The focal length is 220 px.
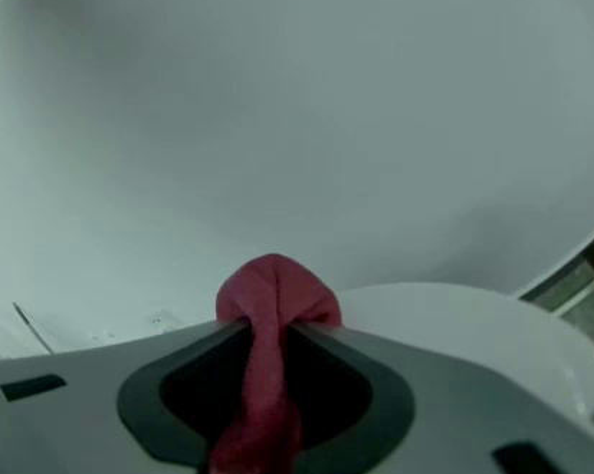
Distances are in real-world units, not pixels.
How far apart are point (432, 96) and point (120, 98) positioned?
0.853 ft

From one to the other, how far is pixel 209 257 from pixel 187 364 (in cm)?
19.4

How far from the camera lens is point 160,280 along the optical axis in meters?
0.27

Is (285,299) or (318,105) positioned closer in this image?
(285,299)

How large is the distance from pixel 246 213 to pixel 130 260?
20.0 centimetres

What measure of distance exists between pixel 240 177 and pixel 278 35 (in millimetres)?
116

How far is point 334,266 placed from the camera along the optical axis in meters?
0.25

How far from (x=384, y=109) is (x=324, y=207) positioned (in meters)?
0.10

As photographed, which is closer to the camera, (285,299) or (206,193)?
(285,299)

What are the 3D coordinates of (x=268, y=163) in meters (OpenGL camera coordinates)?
(-0.023, 0.062, -0.172)

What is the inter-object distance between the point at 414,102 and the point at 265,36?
121 mm

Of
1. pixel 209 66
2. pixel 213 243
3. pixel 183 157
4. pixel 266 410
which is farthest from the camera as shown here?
pixel 213 243

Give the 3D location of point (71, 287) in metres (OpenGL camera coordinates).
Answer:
(-0.480, -0.126, -0.318)

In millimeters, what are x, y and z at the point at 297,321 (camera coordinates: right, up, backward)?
(1, -43, -109)

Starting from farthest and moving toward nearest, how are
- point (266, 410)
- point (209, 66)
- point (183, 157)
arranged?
point (183, 157) > point (209, 66) > point (266, 410)

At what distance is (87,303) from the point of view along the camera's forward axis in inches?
13.80

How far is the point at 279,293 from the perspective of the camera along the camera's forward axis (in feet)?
0.37

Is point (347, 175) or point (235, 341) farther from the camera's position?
point (347, 175)

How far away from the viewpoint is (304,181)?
0.18 meters

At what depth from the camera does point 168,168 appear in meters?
0.17

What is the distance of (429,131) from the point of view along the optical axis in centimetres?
15.6

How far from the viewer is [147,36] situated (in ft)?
0.33

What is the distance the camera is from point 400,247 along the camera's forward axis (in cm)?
23.3
